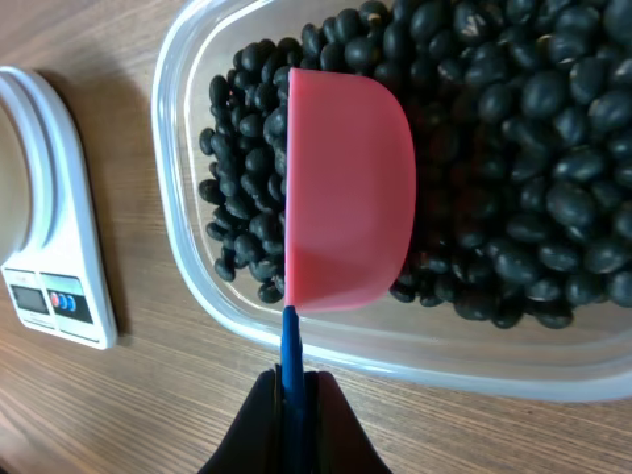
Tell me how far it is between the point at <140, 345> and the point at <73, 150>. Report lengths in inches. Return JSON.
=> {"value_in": 5.9}
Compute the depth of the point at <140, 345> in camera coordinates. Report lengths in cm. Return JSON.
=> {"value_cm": 31.9}
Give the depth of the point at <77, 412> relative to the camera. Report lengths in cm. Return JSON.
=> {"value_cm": 40.8}
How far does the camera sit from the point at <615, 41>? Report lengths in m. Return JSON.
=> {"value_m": 0.101}
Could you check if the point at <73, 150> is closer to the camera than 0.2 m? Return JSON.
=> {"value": false}
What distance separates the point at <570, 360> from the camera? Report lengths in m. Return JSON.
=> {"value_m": 0.096}
